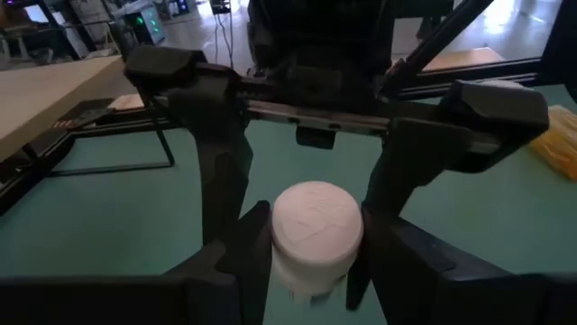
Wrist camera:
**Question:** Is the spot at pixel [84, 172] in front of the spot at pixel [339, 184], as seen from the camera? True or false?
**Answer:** false

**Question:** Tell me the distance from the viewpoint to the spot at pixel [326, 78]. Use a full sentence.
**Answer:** In camera coordinates, the spot at pixel [326, 78] has a depth of 120 mm.

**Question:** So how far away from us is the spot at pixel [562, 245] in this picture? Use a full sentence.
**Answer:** Measured from the camera, the spot at pixel [562, 245] is 226 mm away.

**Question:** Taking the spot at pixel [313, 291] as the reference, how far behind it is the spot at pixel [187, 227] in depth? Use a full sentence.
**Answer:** With the spot at pixel [313, 291] set to zero depth, the spot at pixel [187, 227] sits at 195 mm.

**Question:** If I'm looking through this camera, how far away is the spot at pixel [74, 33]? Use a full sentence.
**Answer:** Relative to the camera, the spot at pixel [74, 33] sits at a depth of 3690 mm.

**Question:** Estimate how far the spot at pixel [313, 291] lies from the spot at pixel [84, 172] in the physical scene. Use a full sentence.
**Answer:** As the crow flies, the spot at pixel [84, 172] to the spot at pixel [313, 291] is 428 mm.

